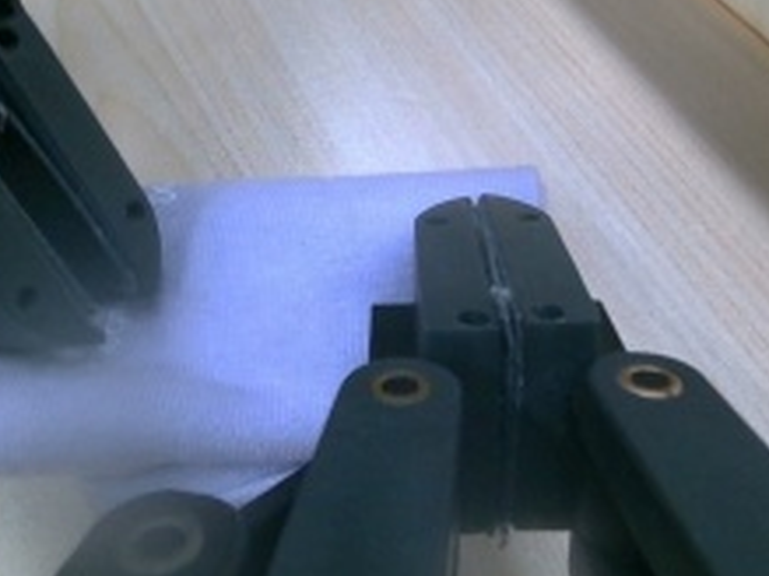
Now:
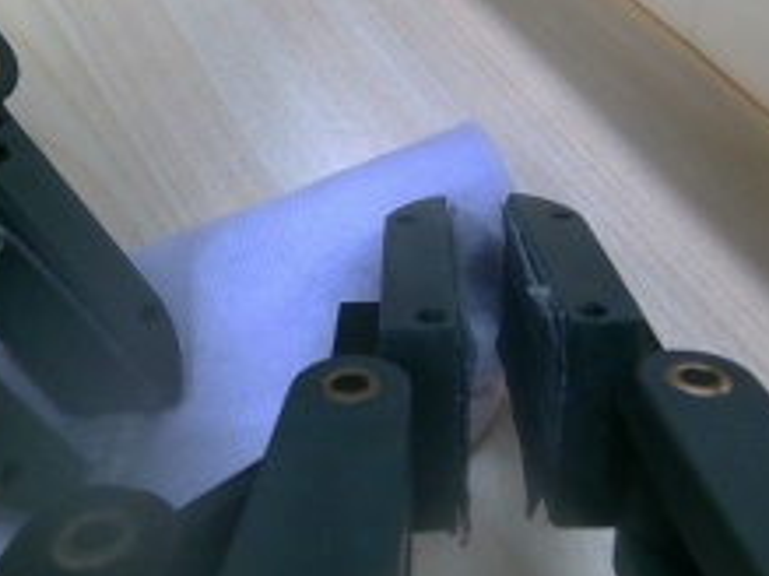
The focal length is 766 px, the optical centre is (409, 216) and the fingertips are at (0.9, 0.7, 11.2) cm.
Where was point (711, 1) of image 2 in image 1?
out of view
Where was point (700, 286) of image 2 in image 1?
[757, 267]
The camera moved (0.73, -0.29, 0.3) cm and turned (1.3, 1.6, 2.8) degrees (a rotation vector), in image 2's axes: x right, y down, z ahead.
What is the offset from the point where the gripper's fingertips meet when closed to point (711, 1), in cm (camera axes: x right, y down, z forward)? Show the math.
Match in image 1: out of view, so can't triangulate
Depth: about 14.0 cm
Right of the camera = (x - centre x) * depth / focal length = (711 - 409) * 14.0 / 766 = 5.5 cm
Down from the camera = (y - centre y) * depth / focal length = (1 - 216) * 14.0 / 766 = -3.9 cm
From the fingertips = (right, down, depth) - fingertips = (5.5, -3.9, 14.0) - (0.9, 0.7, 11.2) = (4.6, -4.6, 2.8) cm
Would closing now pinch that exact spot? no
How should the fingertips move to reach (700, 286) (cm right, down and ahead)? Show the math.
Match in image 1: (757, 267)
Lens distortion: small
Corrected for the turn = (757, 267) rotated by (-1.3, -1.6, -2.8) degrees = (734, 267)
Disparity in x = 734 - 700 = 34 px
Pixels from centre = 734 - 409 = 325 px
Depth = (focal length * move right - pixels from centre * move ahead) / disparity = (766 * 0.73 - 325 * 0.3) / 34 = (559.18 - 97.5) / 34 = 461.68 / 34 = 13.6 cm
Right of the camera = (x - centre x) * depth / focal length = (700 - 409) * 13.6 / 766 = 5.2 cm
Down from the camera = (y - centre y) * depth / focal length = (286 - 216) * 13.6 / 766 = 1.2 cm
From the fingertips = (right, down, depth) - fingertips = (5.2, 1.2, 13.6) - (0.9, 0.7, 11.2) = (4.3, 0.5, 2.4) cm
Would closing now pinch that exact spot? no
